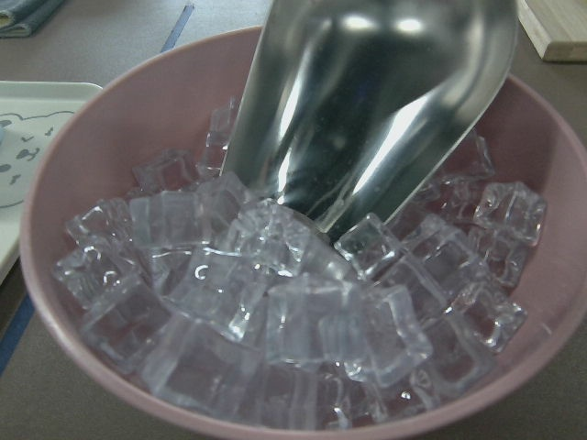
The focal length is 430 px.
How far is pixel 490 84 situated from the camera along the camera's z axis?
159 millimetres

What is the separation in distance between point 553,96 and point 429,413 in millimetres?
330

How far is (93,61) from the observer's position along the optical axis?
0.400m

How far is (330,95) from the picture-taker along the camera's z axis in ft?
0.563

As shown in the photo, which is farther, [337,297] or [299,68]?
[299,68]

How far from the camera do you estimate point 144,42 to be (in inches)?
16.54

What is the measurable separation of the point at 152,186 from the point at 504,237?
157 mm

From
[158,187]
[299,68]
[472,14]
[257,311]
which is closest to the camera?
[257,311]

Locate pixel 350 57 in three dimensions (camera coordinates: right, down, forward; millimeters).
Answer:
(22, -65, 167)

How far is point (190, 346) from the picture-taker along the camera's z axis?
10.1 centimetres

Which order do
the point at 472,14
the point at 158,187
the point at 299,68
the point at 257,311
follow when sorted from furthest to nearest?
the point at 158,187 → the point at 299,68 → the point at 472,14 → the point at 257,311

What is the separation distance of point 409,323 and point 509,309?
0.060 meters

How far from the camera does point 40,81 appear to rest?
1.250ft

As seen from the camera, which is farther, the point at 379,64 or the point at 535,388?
the point at 535,388

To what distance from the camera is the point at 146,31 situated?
0.434 meters

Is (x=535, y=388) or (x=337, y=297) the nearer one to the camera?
(x=337, y=297)

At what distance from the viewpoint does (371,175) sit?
169mm

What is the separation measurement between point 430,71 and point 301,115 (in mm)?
52

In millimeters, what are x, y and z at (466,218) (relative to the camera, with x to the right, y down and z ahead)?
(73, -2, 180)

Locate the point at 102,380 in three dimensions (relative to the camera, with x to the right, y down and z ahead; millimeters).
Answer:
(-47, 39, 104)

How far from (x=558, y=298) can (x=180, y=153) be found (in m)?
0.175

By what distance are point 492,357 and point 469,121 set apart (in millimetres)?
85

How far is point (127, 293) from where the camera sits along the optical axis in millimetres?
130
